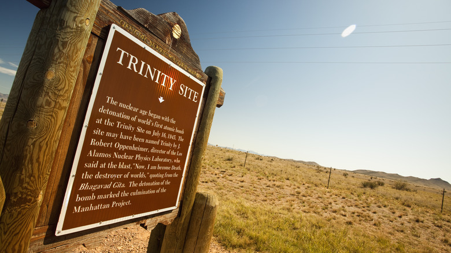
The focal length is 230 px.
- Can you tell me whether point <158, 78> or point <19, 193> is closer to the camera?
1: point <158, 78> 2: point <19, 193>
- 2
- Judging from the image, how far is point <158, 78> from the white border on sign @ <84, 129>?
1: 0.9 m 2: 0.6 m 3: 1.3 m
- 2
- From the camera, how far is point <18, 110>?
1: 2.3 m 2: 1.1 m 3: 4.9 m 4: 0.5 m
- 2
